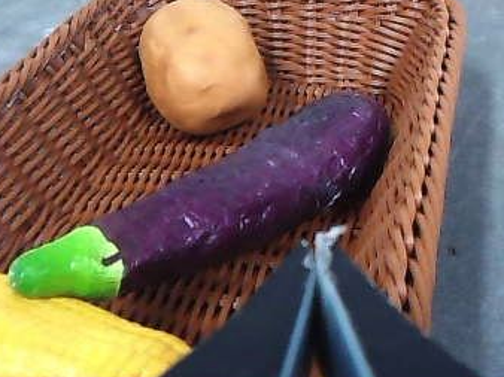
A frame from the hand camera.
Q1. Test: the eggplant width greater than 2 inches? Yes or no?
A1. no

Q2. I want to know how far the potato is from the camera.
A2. Roughly 11.8 inches from the viewpoint.

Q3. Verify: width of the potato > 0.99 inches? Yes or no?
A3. yes

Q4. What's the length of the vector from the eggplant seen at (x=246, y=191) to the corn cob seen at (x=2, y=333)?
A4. Approximately 3.5 inches.

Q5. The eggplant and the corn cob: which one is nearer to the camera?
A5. The corn cob is closest.

